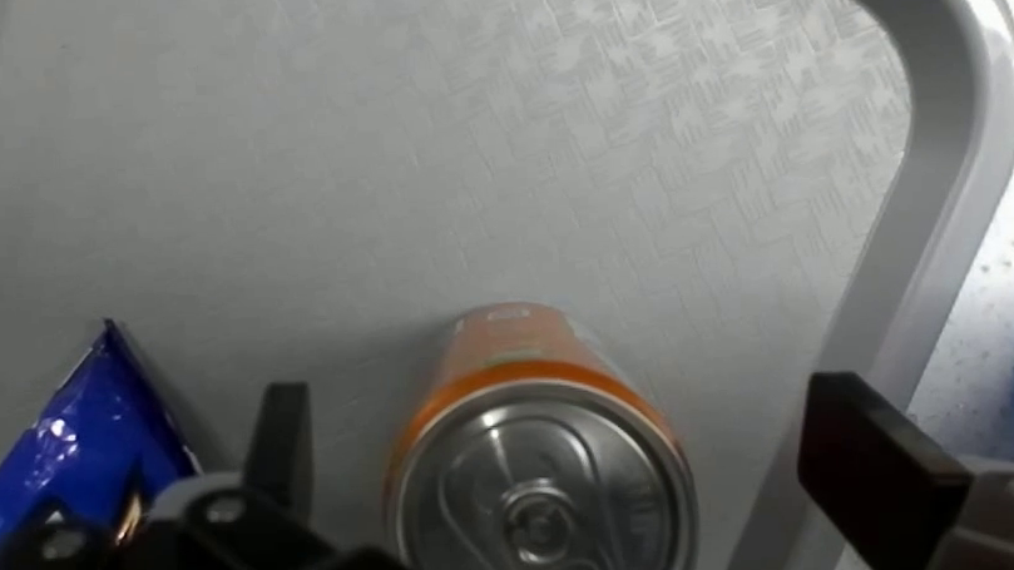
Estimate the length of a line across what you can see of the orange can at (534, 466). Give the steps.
Physical size ≈ 5.3 cm
Endpoints: (420, 409), (694, 546)
Size in pixels = √((694 − 420)² + (546 − 409)²) = 306 px
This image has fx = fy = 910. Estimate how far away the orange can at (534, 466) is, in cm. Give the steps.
Distance from the camera = focal length × physical size / size in pixels = 910 × 5.3 / 306 = 15.8 cm
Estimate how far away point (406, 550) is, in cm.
16.4
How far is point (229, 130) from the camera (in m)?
0.26
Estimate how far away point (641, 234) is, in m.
0.25
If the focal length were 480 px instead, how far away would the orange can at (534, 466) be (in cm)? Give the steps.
Distance from the camera = focal length × physical size / size in pixels = 480 × 5.3 / 306 = 8.3 cm
